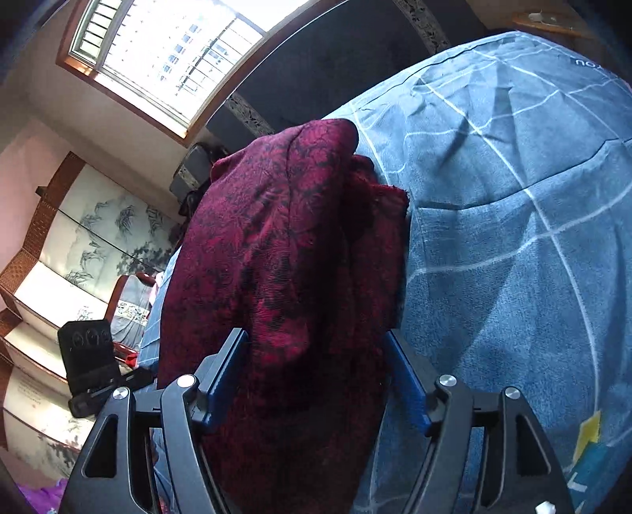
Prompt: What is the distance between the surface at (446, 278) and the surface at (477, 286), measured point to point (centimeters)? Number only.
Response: 2.1

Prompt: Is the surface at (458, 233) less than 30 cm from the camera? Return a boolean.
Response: true

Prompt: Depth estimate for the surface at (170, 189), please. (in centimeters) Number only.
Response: 166.8

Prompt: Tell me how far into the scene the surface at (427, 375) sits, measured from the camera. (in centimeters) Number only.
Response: 7.6

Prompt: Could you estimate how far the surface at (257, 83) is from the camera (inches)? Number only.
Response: 37.6

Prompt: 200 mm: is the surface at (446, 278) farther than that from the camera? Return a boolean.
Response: false

